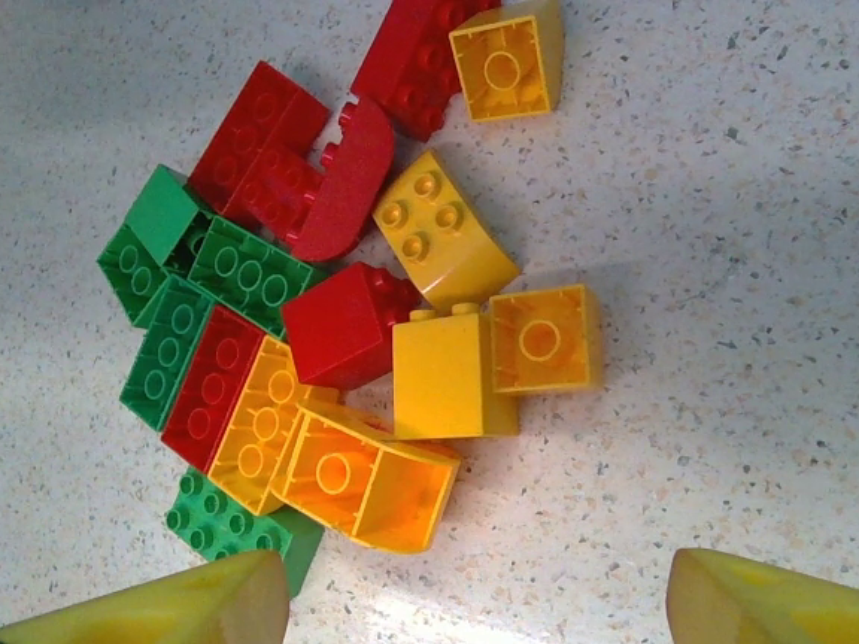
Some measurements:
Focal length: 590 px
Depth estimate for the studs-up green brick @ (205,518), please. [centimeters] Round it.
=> Roughly 24 centimeters.
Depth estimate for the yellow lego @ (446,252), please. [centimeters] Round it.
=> Roughly 20 centimeters.
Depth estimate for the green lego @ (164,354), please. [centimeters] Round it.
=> Roughly 26 centimeters.
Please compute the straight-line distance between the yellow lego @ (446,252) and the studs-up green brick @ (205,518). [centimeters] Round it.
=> Roughly 15 centimeters.
